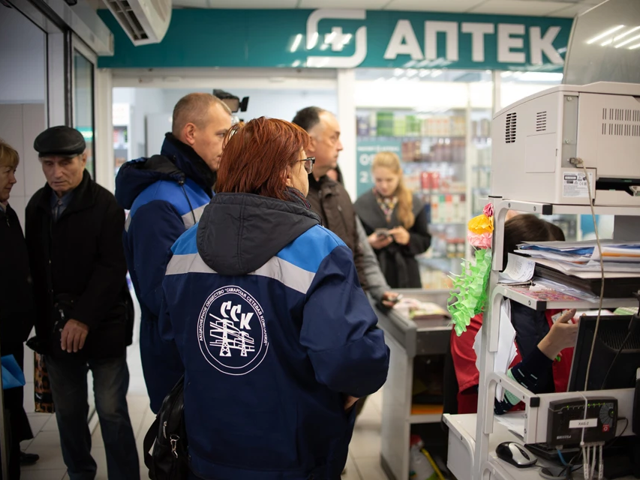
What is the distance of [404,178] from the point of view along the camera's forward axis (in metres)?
5.35

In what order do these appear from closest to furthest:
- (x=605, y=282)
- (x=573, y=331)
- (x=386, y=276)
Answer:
(x=605, y=282)
(x=573, y=331)
(x=386, y=276)

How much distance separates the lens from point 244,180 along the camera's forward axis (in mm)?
1531

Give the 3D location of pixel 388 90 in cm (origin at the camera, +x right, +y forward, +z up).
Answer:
(65, 535, 143)

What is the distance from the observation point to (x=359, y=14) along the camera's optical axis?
4.89 meters

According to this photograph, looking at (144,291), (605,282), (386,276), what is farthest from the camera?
(386,276)

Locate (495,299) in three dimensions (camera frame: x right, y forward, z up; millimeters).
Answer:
(521, 1659, -177)

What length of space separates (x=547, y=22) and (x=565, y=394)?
4.60 m

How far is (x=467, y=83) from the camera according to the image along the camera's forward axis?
17.8 ft

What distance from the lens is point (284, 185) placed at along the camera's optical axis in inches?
60.9

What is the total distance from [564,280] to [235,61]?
395cm

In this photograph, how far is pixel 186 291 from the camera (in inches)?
60.2

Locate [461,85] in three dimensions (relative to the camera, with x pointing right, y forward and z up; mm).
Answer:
(1380, 5450, 1507)

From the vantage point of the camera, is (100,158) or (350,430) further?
(100,158)

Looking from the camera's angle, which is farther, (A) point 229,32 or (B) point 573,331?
(A) point 229,32

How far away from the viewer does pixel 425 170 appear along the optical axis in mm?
5467

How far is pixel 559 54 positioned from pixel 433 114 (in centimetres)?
126

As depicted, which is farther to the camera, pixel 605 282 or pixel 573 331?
pixel 573 331

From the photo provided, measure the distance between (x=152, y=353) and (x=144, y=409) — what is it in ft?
7.47

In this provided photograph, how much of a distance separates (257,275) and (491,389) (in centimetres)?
80

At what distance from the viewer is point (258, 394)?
1.49 meters

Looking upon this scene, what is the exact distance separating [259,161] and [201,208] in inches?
34.7

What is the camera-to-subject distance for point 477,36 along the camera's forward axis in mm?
5031
